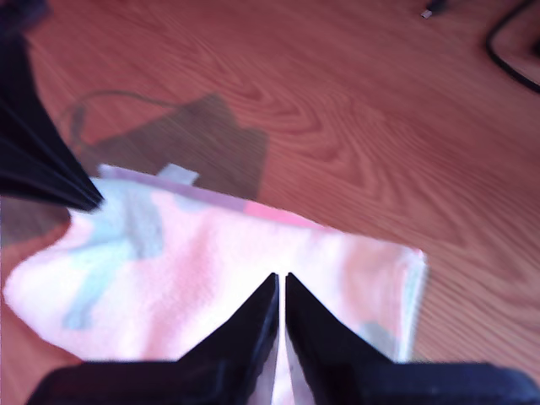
pixel <369, 356> camera range ... 3.1 inches
lens-to-pixel <519, 265> distance ... 8.7 inches
sensor-to-desk seen at <354, 110> distance ... 11.8 inches
distance between pixel <248, 364> and pixel <48, 378> ... 1.4 inches
